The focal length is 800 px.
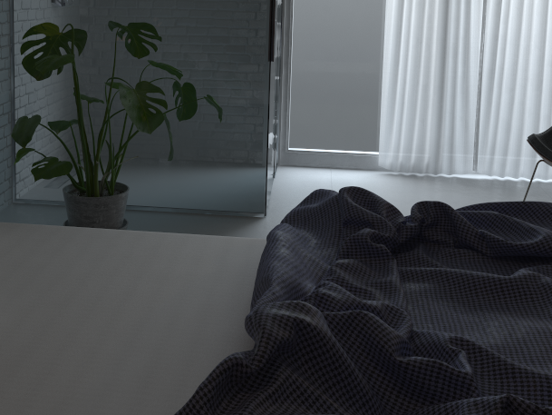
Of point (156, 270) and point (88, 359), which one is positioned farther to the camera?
point (156, 270)

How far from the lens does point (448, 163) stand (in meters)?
5.33

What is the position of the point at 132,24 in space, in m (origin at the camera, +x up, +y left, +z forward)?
(0.83, 0.66, 3.57)

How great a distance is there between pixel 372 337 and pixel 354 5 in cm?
393

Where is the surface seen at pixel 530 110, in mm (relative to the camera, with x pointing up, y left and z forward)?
(626, -1626, 5238)

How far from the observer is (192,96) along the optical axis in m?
3.82

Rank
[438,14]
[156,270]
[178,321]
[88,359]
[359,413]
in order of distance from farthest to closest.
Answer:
[438,14] → [156,270] → [178,321] → [88,359] → [359,413]

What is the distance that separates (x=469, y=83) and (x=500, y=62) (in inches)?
9.3

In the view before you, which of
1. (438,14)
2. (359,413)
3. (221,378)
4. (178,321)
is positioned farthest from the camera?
(438,14)

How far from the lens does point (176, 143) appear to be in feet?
13.9

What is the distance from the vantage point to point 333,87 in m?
5.37

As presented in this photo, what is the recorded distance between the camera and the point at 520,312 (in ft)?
6.27

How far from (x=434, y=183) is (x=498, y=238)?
304 cm

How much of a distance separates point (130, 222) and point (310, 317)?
279 cm

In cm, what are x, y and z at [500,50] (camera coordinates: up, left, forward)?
(100, -143, 513)

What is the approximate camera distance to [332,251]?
7.25ft

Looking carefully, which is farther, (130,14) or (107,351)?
(130,14)

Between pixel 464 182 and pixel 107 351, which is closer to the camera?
pixel 107 351

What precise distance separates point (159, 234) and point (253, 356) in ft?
4.21

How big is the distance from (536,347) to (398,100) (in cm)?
366

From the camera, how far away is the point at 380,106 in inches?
212

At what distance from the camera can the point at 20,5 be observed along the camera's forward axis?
408 cm

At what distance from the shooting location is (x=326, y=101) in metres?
5.40
